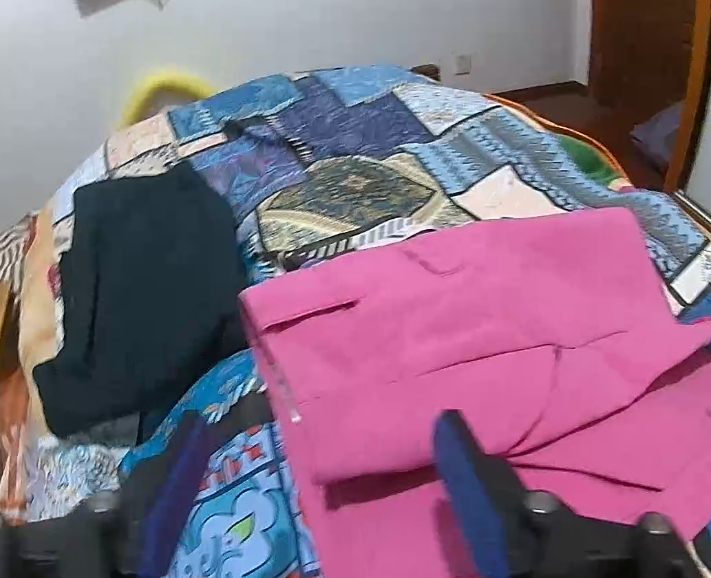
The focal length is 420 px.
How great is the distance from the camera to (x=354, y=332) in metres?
0.195

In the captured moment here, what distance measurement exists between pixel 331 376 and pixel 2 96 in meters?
1.564

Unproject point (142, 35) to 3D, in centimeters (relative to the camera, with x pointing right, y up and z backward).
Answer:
(-68.6, 86.2, -109.5)

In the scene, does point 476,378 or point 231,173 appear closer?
point 476,378

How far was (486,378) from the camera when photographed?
18.5 cm

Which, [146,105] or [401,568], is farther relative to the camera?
[146,105]

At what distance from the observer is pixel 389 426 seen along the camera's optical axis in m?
0.165

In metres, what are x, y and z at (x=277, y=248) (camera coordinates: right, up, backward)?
(-0.075, 0.039, -0.405)

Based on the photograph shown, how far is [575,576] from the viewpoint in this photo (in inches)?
1.99

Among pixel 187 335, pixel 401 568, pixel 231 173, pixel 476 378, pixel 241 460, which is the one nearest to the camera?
pixel 401 568

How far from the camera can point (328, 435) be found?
16.4 centimetres

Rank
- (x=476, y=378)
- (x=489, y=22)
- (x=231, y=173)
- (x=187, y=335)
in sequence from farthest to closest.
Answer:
1. (x=489, y=22)
2. (x=231, y=173)
3. (x=187, y=335)
4. (x=476, y=378)

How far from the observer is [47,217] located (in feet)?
1.985

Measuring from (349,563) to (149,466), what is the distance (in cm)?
10.5

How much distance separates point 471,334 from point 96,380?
1.104 feet

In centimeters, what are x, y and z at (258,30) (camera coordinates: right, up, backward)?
(-32.3, 92.4, -127.4)

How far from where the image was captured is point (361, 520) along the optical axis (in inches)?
6.14

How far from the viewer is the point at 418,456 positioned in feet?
0.515

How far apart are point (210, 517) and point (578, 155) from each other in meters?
0.573

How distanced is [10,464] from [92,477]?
0.693 ft

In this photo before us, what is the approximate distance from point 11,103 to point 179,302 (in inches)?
52.76

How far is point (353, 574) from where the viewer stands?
0.140 metres

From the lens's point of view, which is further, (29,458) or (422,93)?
(422,93)
